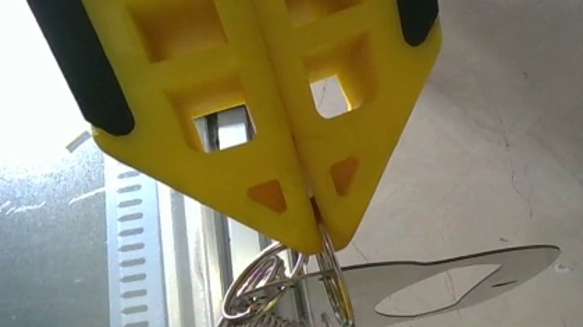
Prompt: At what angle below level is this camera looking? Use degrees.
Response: 68

